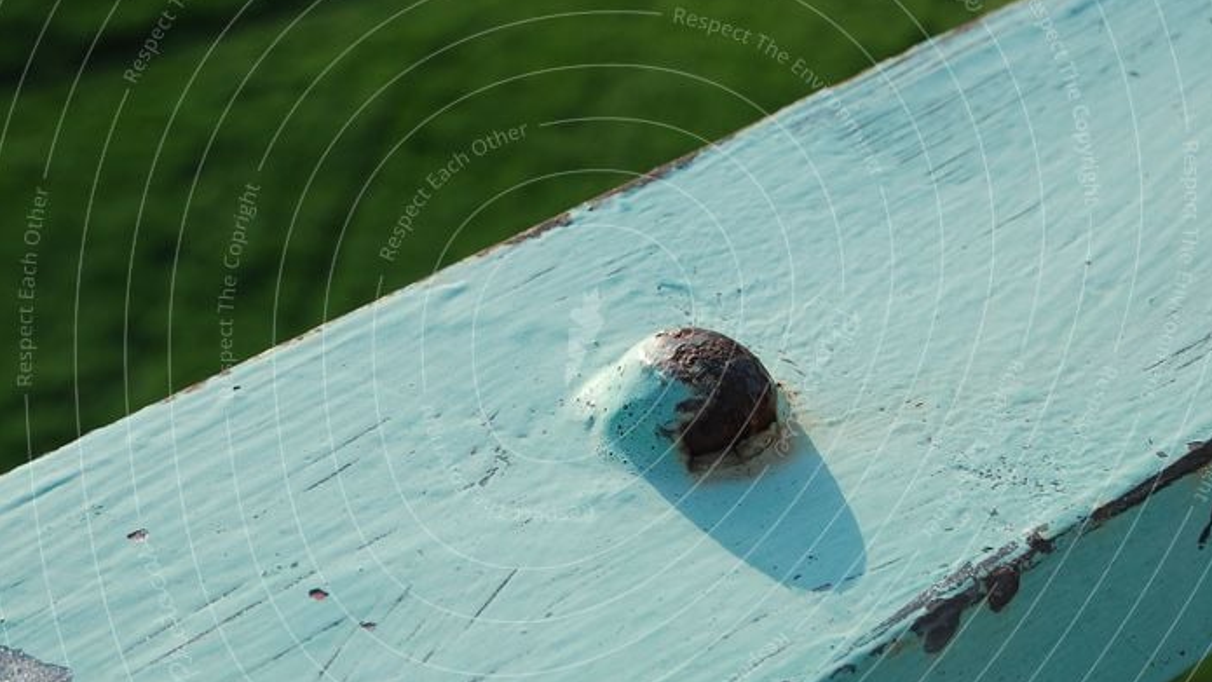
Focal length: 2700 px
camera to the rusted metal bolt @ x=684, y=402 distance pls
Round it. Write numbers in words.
Thirty-two centimetres
